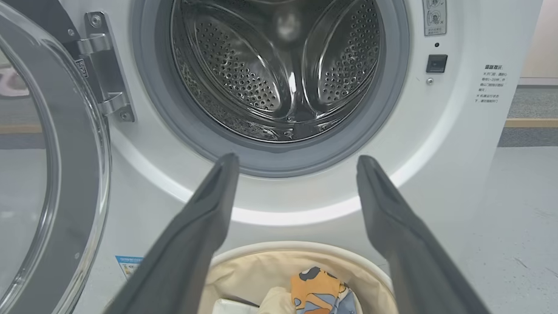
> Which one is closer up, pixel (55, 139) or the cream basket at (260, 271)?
pixel (55, 139)
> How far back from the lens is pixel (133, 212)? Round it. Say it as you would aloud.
fifty-one centimetres
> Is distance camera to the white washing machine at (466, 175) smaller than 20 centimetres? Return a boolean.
false
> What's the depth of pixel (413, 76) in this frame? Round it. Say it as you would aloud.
thirty-five centimetres
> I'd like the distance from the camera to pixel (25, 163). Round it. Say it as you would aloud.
twenty-eight centimetres
